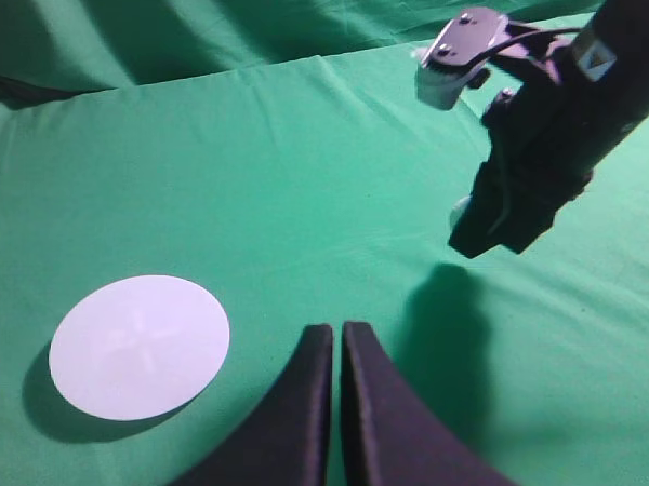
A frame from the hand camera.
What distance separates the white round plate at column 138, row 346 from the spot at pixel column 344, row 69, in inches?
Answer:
17.6 inches
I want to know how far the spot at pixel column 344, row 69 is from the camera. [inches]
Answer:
26.6 inches
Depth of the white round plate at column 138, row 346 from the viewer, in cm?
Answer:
37.6 centimetres
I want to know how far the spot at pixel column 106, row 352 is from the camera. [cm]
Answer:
37.1 centimetres
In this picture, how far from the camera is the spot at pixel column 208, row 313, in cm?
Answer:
39.7 centimetres
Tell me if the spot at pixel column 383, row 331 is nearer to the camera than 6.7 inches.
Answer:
No
